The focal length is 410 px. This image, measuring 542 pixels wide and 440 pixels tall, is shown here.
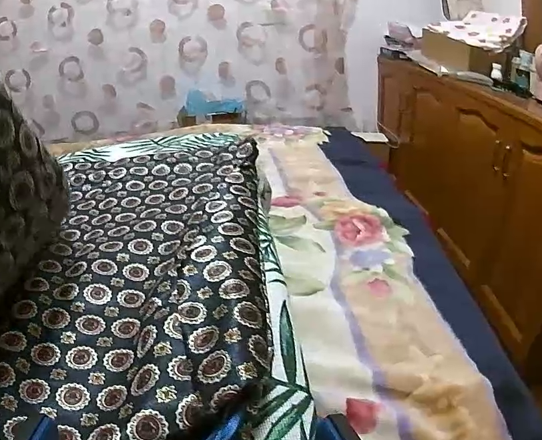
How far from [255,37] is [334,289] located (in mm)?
1703

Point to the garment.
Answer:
(135, 298)

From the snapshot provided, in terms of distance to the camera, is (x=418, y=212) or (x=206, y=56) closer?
(x=418, y=212)

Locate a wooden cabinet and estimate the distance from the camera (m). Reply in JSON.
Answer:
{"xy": [490, 191], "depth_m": 1.248}

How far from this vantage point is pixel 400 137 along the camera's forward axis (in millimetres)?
1974

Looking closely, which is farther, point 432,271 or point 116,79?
point 116,79

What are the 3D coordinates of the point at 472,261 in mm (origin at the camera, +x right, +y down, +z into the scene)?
(746, 111, 1395)

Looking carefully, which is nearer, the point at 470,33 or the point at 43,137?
the point at 470,33

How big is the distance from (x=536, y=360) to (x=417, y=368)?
2.920 ft

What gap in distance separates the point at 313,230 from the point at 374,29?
5.439 feet

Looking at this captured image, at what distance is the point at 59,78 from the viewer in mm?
1937

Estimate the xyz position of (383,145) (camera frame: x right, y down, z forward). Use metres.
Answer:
(0.598, -0.409, 2.127)

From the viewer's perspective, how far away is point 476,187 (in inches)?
52.65

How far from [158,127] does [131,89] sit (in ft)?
0.835

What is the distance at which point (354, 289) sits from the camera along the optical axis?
65.3cm

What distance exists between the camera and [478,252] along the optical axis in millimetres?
1354

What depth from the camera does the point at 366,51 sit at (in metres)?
2.059

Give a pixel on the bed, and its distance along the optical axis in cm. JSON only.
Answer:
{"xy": [410, 324], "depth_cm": 58.1}

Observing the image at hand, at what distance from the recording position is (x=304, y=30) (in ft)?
6.485

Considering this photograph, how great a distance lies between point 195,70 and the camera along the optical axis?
6.691 ft

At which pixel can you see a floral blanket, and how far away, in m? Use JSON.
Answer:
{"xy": [356, 284], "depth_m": 0.664}
